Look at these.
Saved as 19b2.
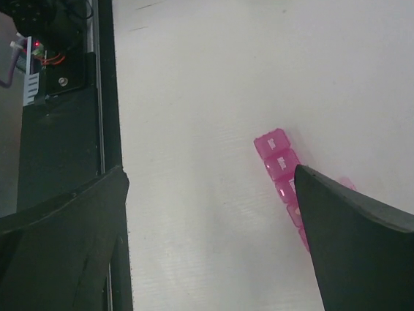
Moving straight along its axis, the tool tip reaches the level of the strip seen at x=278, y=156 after 0.117 m.
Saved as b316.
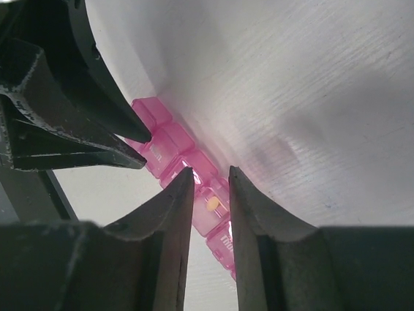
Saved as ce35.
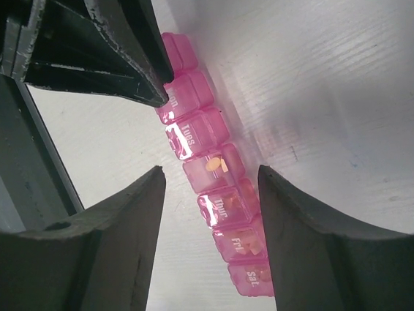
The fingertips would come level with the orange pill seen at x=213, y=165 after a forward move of 0.034 m.
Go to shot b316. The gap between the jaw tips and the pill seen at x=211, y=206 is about 0.069 m.
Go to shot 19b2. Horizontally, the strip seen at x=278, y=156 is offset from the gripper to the right.
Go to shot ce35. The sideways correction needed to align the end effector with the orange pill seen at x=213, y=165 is 0.001 m to the right.
